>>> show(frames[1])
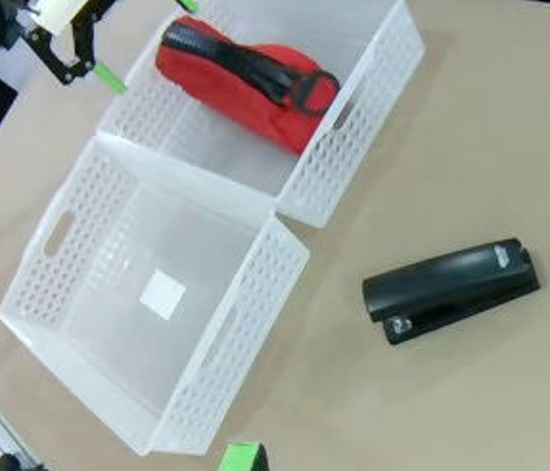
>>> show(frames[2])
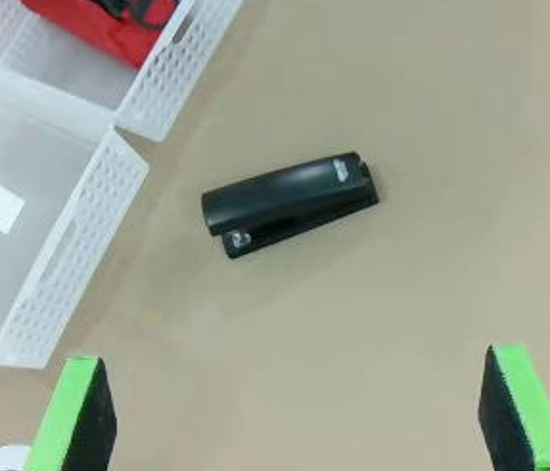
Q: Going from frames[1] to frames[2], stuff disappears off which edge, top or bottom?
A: Top
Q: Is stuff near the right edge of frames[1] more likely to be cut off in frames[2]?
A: No
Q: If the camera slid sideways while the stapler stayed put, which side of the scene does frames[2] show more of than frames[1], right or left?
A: Right
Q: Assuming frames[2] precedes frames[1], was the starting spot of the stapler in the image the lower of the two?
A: No
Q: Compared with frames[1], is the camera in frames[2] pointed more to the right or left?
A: Right
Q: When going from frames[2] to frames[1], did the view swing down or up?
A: Up
